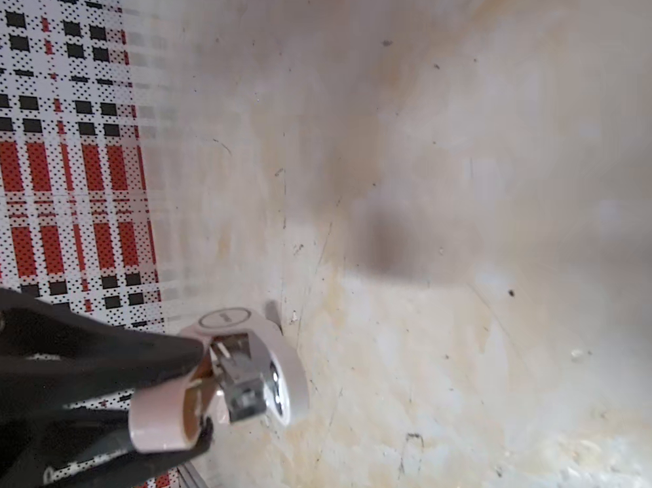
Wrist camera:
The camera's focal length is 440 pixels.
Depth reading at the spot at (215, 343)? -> 16.0 centimetres
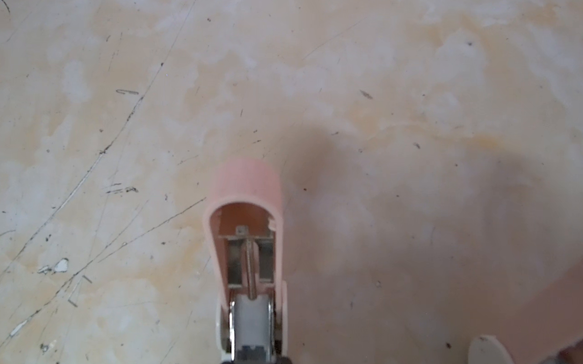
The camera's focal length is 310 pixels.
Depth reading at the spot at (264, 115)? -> 15.8 centimetres
